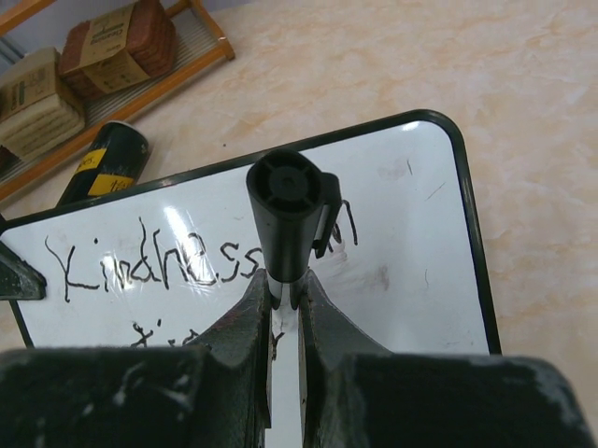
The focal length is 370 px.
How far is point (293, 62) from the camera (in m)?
0.460
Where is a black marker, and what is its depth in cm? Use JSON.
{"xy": [295, 198], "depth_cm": 7.1}
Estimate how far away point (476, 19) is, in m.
0.401
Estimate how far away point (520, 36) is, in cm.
37.0
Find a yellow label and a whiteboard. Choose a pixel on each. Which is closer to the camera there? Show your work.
Yellow label: at (106, 184), depth ≈ 39.8 cm
Whiteboard: at (164, 256), depth ≈ 21.7 cm
Compare the depths: 21.7 < 39.8
Closer to the camera: whiteboard
